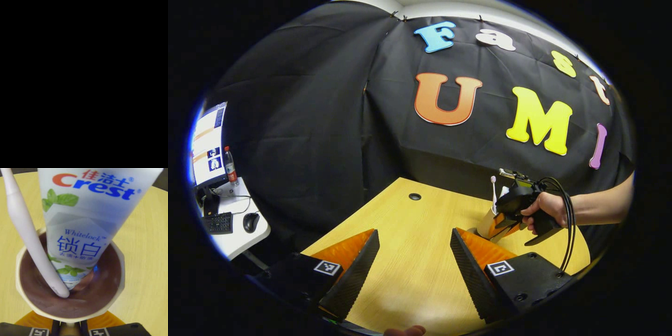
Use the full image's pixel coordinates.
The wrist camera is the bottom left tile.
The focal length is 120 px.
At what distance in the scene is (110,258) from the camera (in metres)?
0.09

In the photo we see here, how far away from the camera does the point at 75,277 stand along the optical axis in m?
0.10

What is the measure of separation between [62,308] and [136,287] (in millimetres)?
153

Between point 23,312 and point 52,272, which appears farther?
point 23,312

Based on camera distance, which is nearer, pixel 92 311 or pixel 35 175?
pixel 92 311

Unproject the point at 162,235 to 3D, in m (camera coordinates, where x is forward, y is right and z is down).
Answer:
(0.217, 0.174, -0.038)

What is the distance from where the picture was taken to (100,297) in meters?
0.09

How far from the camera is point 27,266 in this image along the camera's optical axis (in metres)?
0.08

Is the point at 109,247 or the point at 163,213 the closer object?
the point at 109,247

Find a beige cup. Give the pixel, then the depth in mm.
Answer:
(116, 274), 81 mm

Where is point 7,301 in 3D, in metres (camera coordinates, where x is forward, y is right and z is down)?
(0.167, -0.137, 0.107)

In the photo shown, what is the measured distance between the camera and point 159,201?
241 mm

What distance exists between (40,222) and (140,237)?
19.6 cm

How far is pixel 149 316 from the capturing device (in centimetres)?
17.2

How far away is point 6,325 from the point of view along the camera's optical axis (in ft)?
0.19

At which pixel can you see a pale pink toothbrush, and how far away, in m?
(17, 211), 0.054 m

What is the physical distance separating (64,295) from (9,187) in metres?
0.10

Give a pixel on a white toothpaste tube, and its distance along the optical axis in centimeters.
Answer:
(88, 203), 4.5 centimeters

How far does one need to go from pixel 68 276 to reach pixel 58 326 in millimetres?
53

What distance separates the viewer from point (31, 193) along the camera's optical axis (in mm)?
227
